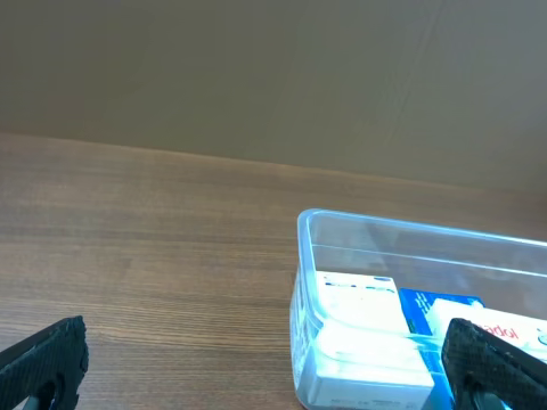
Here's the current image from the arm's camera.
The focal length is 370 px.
To get my fingers lined up with the container at (538, 279), which way and how far do I move sideways? Use cm.
Answer:
It's 25.0 cm right.
Looking down the gripper's axis, how far ahead of the tips is the container at (538, 279)? Use cm.
Answer:
Looks like 20.4 cm.
